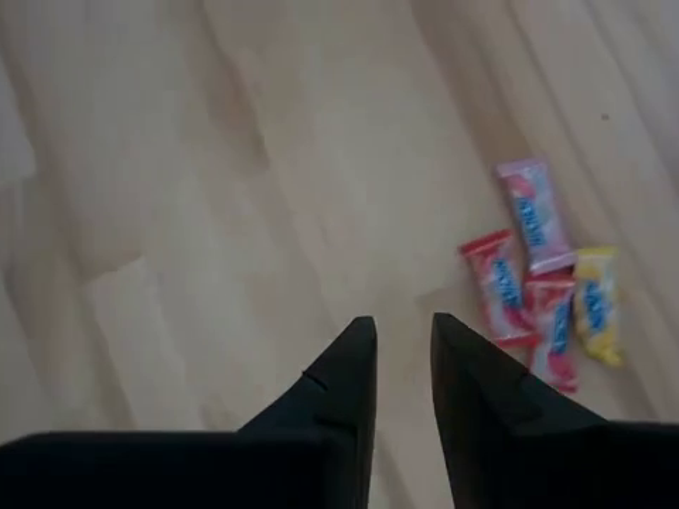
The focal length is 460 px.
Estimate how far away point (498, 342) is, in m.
0.25
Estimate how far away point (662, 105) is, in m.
0.25
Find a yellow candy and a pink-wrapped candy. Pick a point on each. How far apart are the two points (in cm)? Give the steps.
Yellow candy: pixel (596, 287), depth ≈ 23.3 cm
Pink-wrapped candy: pixel (524, 174), depth ≈ 24.8 cm
Gap in the image plane ≈ 6.8 cm
Depth gap = 24.8 - 23.3 = 1.5 cm
Straight-line distance = √(gap in the image plane² + depth gap²) = √(6.8² + 1.5²) = 7.0 cm
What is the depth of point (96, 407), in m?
0.27
